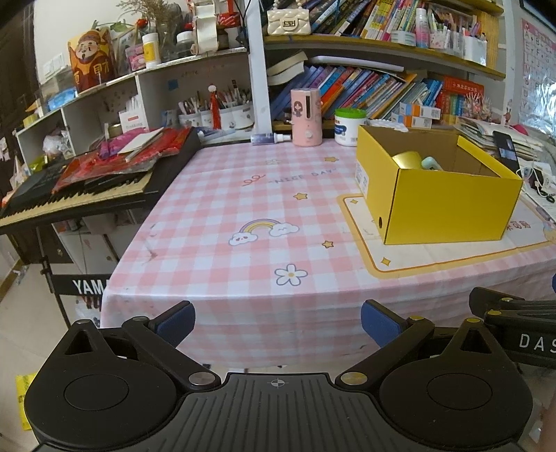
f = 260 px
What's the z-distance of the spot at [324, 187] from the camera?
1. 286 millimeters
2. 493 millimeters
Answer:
2.
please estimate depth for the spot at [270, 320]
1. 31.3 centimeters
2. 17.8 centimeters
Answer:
1.
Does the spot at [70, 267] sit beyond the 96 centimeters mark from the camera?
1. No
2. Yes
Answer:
2.
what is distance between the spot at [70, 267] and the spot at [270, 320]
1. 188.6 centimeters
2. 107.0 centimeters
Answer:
1.
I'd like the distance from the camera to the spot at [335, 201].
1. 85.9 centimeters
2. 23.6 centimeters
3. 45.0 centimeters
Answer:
3.
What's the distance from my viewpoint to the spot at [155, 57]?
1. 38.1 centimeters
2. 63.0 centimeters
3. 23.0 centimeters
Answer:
2.
